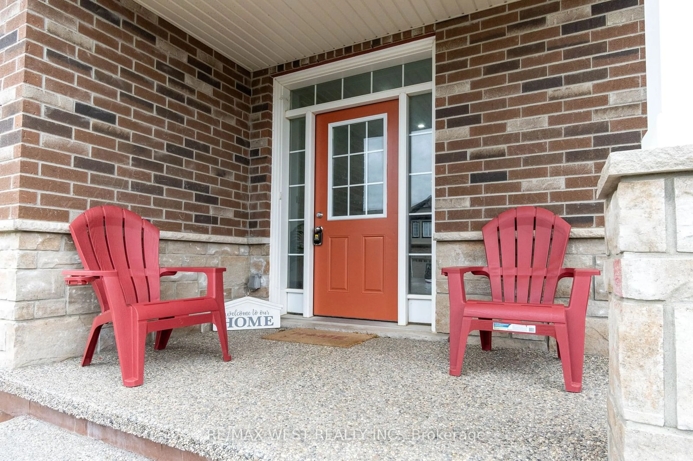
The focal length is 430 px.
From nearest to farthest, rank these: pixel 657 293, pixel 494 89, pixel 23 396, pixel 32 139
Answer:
pixel 657 293 → pixel 23 396 → pixel 32 139 → pixel 494 89

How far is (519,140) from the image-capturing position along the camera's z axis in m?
3.03

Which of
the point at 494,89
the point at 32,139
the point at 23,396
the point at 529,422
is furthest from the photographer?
the point at 494,89

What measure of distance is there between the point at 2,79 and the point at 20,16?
386 mm

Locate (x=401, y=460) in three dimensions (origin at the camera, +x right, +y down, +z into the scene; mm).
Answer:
(168, 707, 1306)

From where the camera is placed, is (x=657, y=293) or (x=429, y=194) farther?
(x=429, y=194)

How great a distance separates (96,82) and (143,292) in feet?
4.76

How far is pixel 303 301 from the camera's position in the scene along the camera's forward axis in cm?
397

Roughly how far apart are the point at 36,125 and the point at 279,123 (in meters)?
2.05

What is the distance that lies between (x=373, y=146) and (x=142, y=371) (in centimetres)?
258

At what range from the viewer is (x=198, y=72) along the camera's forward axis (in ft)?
12.0

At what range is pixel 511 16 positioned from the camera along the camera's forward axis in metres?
3.08

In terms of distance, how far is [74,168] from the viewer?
8.83 feet

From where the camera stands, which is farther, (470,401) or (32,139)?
(32,139)

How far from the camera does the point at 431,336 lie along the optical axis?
3.14 meters

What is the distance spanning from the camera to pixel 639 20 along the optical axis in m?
2.72

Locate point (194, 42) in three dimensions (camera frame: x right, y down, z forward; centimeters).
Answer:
(-129, -159, 360)

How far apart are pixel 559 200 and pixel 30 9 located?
3.49 meters

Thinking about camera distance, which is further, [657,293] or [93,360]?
[93,360]

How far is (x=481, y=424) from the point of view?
5.21 ft

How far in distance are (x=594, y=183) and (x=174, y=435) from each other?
9.07 ft

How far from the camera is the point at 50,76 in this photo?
2.58m

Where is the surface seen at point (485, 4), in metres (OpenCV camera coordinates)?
(1.02, -1.66, 3.11)
